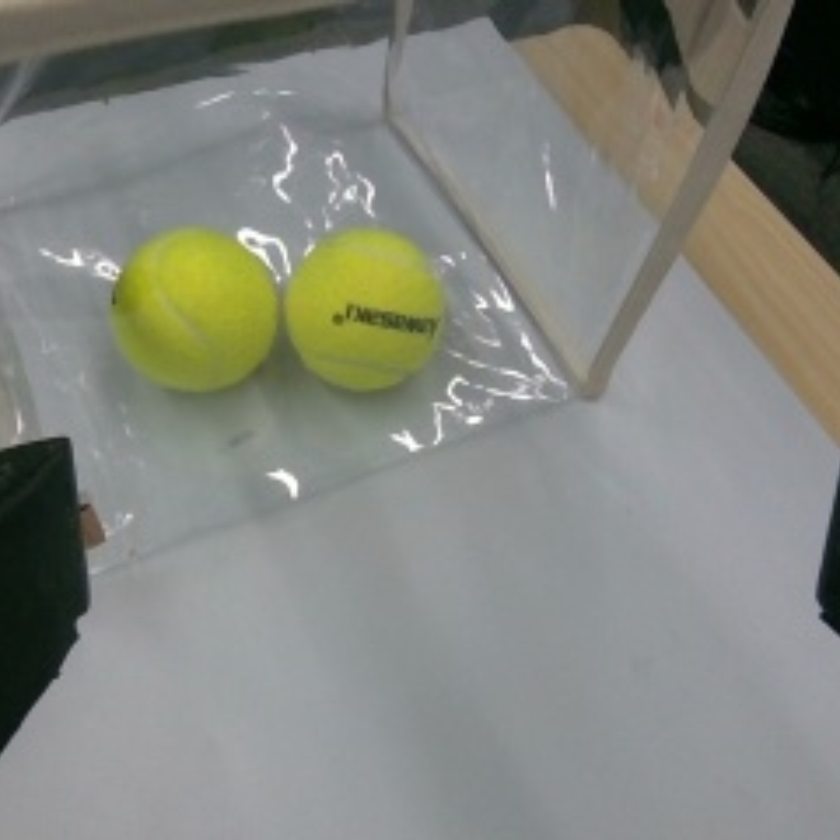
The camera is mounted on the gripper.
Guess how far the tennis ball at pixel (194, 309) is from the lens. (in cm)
The tennis ball at pixel (194, 309) sits about 28.5 centimeters away.
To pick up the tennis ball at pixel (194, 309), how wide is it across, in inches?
2.5 inches wide.
